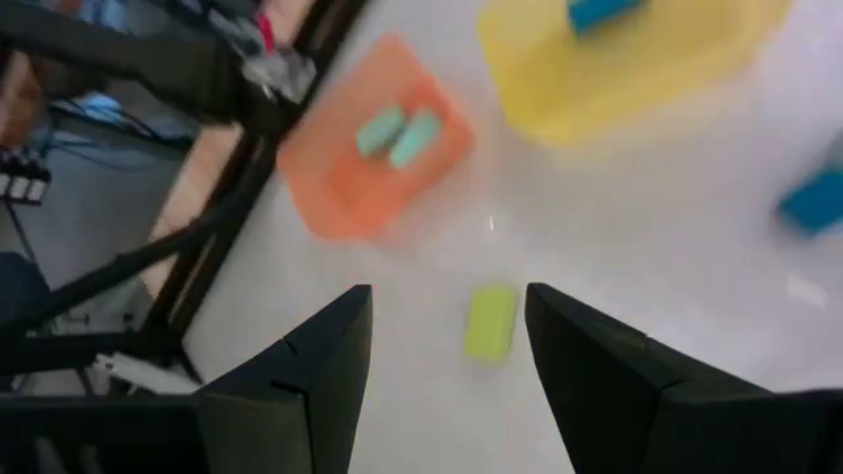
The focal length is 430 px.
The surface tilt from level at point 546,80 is 1 degree.
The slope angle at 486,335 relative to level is 8 degrees.
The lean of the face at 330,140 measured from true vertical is 15 degrees.
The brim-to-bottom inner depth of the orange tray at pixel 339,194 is 0.06 m.
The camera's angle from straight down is 31 degrees.
